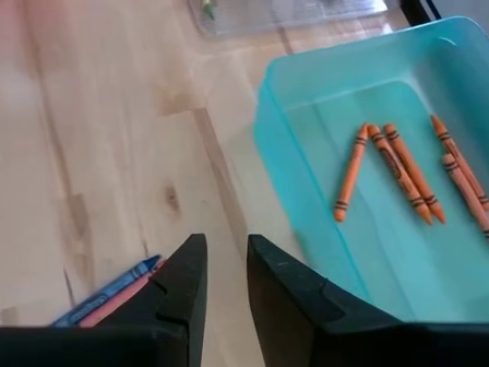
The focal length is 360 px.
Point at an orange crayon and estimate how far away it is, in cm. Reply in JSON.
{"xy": [390, 157], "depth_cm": 28.9}
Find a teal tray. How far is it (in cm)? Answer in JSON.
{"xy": [428, 272], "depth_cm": 27.1}
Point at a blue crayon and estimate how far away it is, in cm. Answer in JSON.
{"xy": [108, 291], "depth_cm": 23.6}
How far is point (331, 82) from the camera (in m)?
0.287
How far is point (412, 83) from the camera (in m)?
0.322
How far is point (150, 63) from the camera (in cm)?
29.3
